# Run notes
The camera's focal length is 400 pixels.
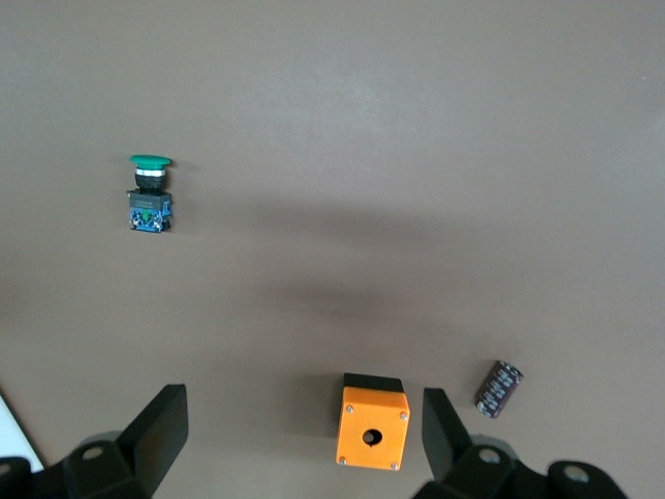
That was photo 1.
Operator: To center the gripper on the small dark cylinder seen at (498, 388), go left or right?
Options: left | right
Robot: right
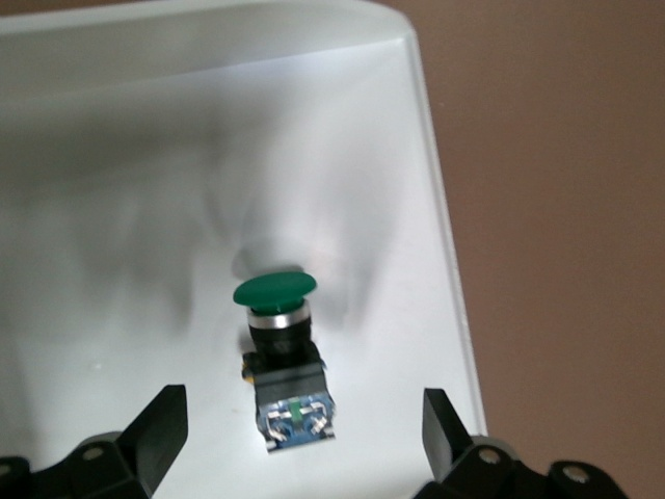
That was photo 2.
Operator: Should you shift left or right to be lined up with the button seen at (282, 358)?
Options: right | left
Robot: left
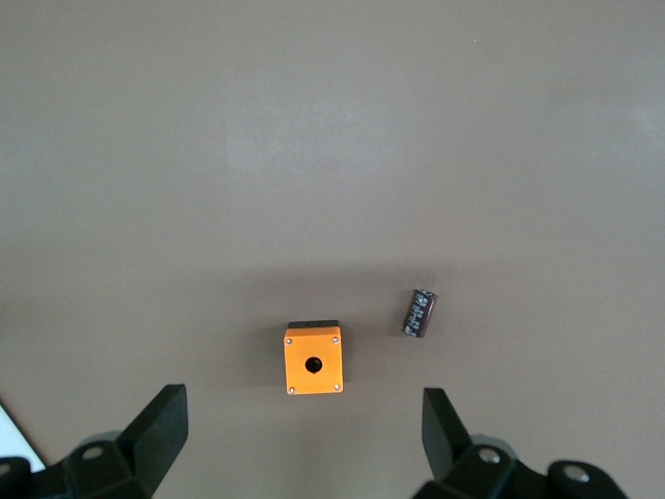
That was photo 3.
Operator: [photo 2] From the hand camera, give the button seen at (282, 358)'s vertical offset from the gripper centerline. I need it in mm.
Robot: 8 mm up.
